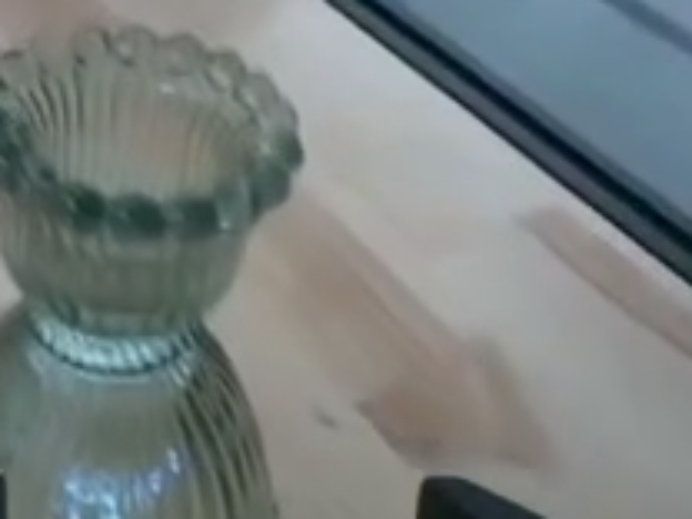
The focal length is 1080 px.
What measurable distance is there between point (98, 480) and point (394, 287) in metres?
0.115

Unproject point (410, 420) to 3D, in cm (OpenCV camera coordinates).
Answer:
(1.2, 3.2, 21.9)

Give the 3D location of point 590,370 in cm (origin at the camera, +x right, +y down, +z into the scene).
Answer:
(5.0, 2.4, 24.3)

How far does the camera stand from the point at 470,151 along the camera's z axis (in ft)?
0.956

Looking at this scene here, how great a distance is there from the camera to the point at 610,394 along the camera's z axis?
238 millimetres

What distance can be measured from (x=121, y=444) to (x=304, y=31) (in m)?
0.198

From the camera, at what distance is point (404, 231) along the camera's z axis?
0.262 m

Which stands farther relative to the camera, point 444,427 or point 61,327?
point 444,427

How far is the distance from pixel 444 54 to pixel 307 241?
0.097 m

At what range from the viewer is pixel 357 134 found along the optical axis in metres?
0.287

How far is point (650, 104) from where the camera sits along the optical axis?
191.3cm

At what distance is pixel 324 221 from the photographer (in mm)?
258

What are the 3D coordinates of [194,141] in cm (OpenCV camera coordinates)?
(-1.8, -1.4, 12.6)

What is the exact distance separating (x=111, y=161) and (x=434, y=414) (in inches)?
4.58

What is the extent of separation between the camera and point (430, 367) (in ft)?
0.757

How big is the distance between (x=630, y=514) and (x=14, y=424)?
0.126m

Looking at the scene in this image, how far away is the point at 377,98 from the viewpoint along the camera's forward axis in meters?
0.300

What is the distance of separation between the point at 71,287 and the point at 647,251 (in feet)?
0.620

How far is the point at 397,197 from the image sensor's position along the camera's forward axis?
10.65 inches
